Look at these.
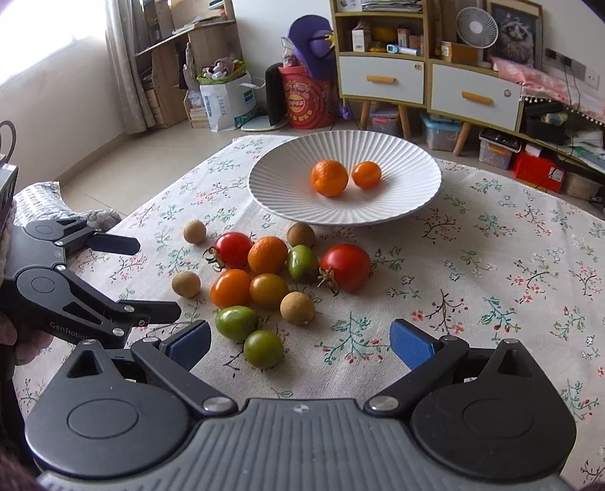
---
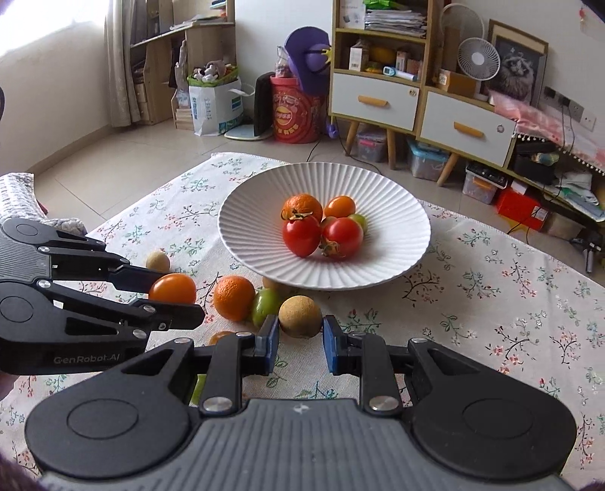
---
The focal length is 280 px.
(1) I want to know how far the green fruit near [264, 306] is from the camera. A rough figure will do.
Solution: 0.21m
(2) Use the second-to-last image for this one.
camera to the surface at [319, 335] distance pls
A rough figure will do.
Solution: 0.20m
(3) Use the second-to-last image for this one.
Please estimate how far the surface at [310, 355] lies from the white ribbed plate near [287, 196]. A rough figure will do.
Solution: 0.17m
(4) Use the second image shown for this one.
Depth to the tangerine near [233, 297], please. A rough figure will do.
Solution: 0.21m
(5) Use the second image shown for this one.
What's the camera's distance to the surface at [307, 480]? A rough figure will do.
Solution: 0.04m
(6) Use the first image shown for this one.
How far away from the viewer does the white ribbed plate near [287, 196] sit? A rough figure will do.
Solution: 0.29m
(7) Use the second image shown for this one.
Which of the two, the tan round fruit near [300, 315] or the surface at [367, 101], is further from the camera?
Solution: The surface at [367, 101]
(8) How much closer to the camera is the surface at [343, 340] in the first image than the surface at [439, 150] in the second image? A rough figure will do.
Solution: 0.82m
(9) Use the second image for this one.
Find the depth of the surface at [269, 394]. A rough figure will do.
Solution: 0.18m
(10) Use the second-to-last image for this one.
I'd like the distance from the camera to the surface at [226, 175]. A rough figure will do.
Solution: 0.40m
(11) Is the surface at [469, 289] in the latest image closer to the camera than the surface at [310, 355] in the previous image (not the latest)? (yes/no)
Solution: No
